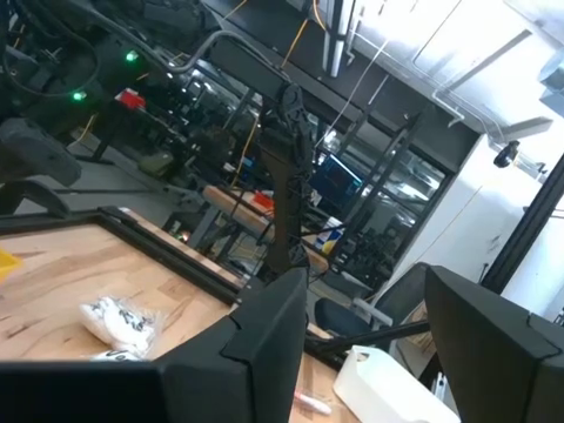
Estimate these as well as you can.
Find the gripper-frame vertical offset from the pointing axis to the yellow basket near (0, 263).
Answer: Down: 0.115 m.
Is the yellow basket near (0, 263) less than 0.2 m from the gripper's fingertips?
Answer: No.
